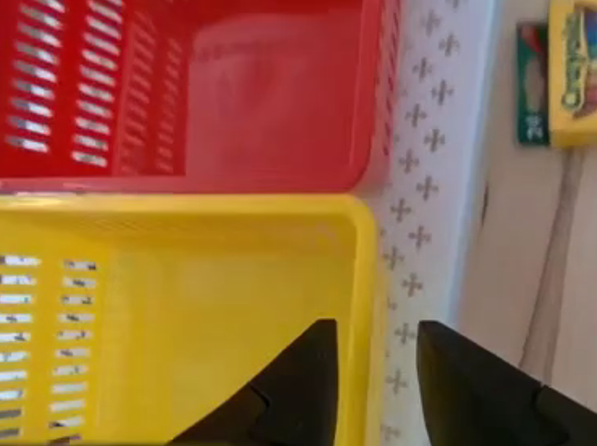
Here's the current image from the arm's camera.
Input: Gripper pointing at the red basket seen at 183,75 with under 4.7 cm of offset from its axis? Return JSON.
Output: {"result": false}
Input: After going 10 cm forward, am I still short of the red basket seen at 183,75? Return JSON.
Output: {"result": true}
